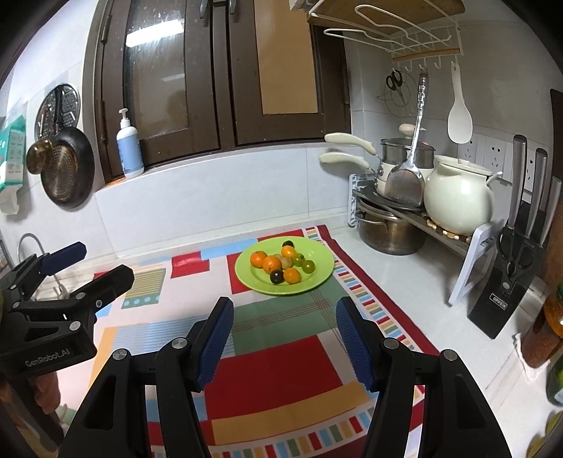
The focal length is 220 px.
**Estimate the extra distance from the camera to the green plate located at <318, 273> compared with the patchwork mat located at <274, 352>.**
About 14.7 cm

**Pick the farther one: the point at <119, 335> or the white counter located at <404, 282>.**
The white counter located at <404, 282>

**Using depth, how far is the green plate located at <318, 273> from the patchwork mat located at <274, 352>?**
About 19.8 cm

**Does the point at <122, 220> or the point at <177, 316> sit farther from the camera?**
The point at <122, 220>

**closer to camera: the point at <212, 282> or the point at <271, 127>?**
The point at <212, 282>

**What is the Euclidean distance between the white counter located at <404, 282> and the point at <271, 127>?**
About 51.2 cm

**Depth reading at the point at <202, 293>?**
About 42.8 cm

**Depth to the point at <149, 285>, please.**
About 45.1 cm

